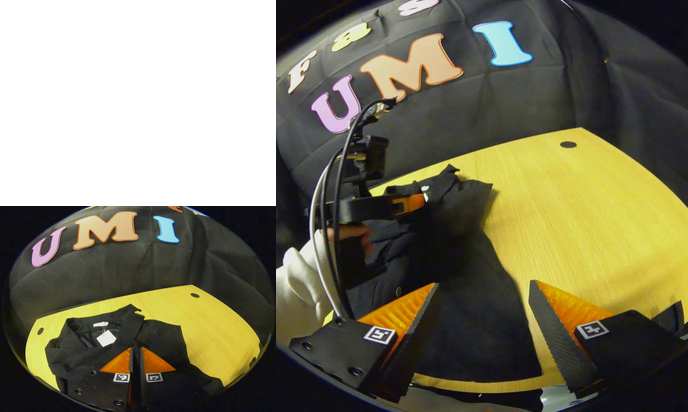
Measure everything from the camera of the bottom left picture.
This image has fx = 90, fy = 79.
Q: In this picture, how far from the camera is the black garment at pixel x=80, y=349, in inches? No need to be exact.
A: 6 inches
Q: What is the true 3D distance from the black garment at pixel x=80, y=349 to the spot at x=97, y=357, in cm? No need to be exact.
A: 5 centimetres
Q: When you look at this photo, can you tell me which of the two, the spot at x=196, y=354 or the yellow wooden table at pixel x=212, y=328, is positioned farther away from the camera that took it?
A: The yellow wooden table at pixel x=212, y=328
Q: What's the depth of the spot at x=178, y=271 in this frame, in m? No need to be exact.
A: 0.49 metres
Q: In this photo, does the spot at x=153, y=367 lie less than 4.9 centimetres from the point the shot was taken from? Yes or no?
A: No
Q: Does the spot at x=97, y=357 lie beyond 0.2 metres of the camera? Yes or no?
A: No
